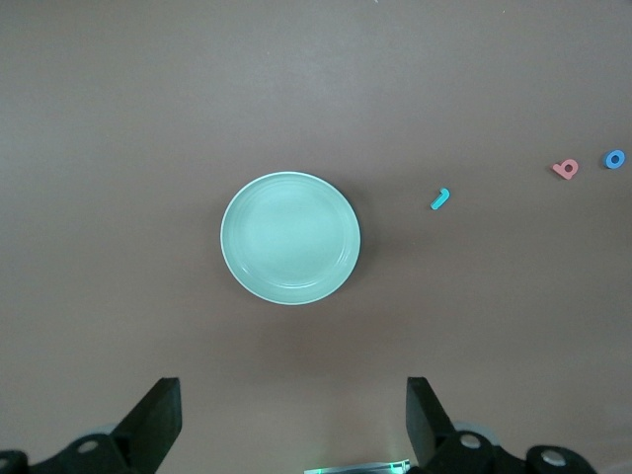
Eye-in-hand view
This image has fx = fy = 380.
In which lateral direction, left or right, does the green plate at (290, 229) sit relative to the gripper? Left.
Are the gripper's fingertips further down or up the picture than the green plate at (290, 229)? Down.
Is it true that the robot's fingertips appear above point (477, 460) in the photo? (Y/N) Y.
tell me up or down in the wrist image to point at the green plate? Up.
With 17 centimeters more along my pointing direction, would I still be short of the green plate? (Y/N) Y.
